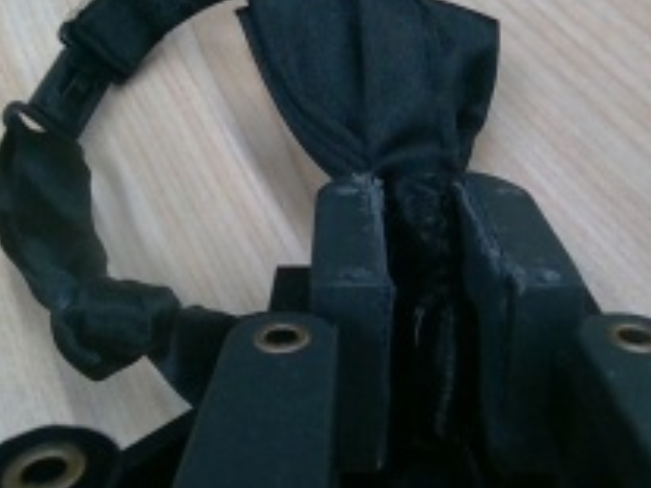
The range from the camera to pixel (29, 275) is 111 millimeters.
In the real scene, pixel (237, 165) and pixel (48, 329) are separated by 44 millimeters, point to point.
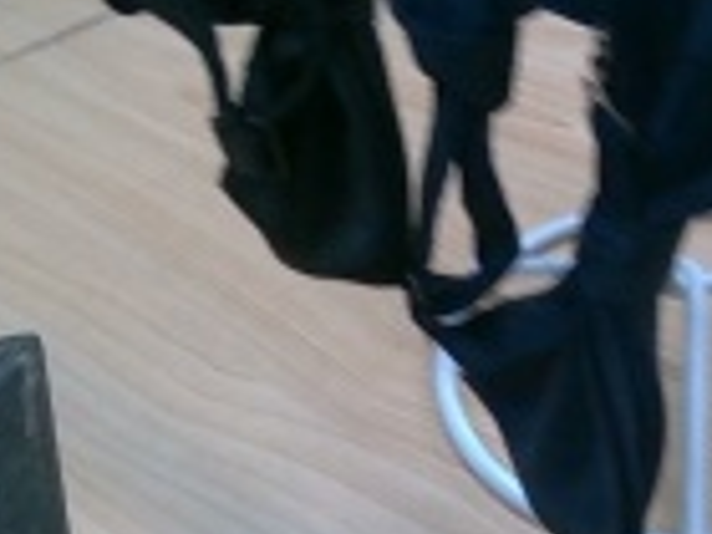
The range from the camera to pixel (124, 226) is 375 millimeters.
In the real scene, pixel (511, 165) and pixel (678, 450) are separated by 139 millimeters, point to point.
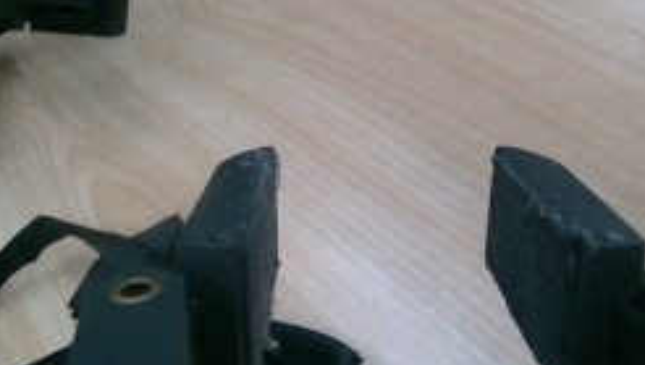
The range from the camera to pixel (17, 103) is 299 millimeters.
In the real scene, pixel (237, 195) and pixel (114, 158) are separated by 189 millimeters, point to point.
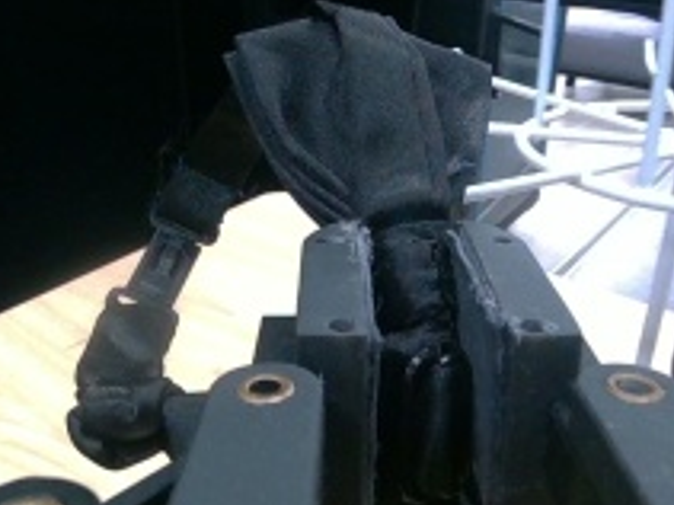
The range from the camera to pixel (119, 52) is 1247 millimeters.
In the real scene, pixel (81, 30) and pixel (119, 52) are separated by 89 millimeters, point to point.
